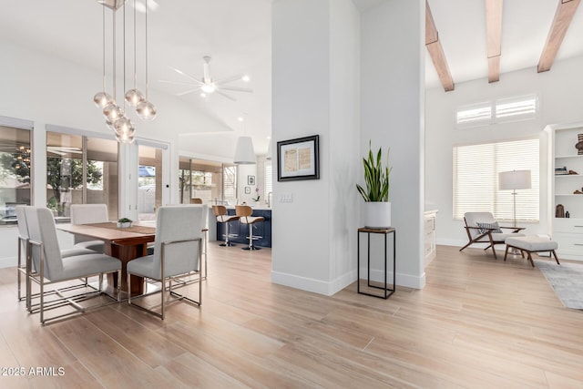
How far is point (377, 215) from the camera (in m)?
2.959
